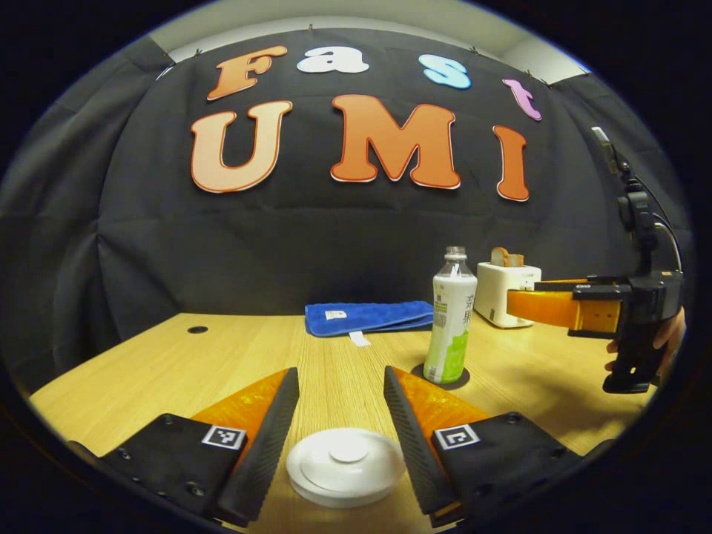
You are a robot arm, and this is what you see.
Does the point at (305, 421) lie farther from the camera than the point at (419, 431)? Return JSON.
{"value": true}
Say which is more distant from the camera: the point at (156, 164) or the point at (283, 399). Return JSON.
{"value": "point at (156, 164)"}
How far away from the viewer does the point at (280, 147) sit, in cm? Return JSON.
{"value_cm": 54}
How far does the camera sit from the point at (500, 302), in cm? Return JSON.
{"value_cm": 50}
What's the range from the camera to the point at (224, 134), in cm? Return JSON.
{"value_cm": 50}
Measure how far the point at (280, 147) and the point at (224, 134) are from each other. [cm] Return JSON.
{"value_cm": 19}
